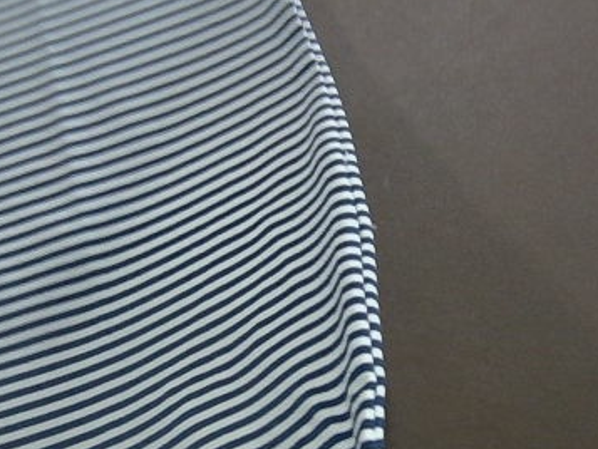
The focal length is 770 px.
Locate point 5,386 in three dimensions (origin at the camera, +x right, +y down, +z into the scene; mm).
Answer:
(-107, 59, 285)

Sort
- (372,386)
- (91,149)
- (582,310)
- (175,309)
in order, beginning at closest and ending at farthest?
(372,386), (582,310), (175,309), (91,149)

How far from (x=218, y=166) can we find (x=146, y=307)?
0.063 meters

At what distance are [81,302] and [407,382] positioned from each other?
126 millimetres

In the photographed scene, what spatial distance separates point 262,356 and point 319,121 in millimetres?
96

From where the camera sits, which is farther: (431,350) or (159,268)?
(159,268)

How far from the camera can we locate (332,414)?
9.80 inches

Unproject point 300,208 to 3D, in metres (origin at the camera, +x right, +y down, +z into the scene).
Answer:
(0.001, -0.006, 0.295)

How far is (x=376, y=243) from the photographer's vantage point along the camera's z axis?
28.9 cm

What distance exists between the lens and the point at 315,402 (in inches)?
9.98

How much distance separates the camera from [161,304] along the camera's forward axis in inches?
11.46

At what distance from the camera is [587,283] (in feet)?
0.882

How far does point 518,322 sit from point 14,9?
253 mm

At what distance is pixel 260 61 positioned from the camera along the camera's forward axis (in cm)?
32.8

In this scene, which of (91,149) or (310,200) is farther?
(91,149)

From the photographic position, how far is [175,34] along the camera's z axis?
338 millimetres

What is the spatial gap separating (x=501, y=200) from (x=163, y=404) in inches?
5.65

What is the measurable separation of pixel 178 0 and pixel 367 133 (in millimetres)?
105

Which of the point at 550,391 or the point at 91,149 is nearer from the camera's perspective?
the point at 550,391

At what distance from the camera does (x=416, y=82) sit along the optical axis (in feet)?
1.014

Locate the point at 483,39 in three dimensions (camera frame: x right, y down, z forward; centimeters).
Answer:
(7.3, -7.3, 31.0)

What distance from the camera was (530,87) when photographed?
29.9cm

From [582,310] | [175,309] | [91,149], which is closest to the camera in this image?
[582,310]
